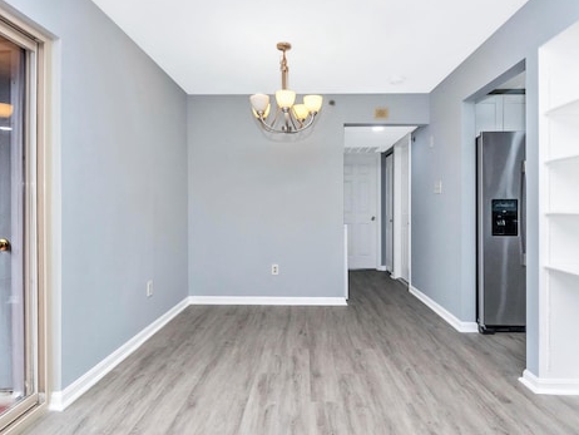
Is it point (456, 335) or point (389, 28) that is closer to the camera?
point (389, 28)

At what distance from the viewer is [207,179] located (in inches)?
180

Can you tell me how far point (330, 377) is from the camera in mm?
2612

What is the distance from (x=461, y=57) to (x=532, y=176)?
1499mm

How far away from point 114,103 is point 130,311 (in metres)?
1.63

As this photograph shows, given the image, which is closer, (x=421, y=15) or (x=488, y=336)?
(x=421, y=15)

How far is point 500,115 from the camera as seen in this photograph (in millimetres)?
3840

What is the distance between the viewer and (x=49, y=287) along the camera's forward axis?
217 cm

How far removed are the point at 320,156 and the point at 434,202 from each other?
1.42 meters

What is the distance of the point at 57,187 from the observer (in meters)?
2.18

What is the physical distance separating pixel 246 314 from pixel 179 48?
8.97 ft

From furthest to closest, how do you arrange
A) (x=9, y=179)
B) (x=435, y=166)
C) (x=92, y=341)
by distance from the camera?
(x=435, y=166) > (x=92, y=341) > (x=9, y=179)

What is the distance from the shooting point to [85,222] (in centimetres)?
243

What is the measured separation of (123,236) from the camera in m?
2.94

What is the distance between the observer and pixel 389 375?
8.71 ft

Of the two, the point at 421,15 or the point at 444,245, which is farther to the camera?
the point at 444,245

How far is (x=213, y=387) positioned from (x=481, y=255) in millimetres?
2629

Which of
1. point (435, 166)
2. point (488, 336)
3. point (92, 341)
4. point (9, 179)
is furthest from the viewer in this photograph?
point (435, 166)

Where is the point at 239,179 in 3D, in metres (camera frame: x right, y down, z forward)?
(-0.60, -0.45, 4.56)

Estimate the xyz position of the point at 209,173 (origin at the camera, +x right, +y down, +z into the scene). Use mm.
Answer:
(-965, -532, 4568)

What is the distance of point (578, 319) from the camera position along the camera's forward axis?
2.41 metres

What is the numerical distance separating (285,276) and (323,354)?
5.33 feet

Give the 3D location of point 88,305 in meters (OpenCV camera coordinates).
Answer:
(-1.31, 0.57, 2.46)
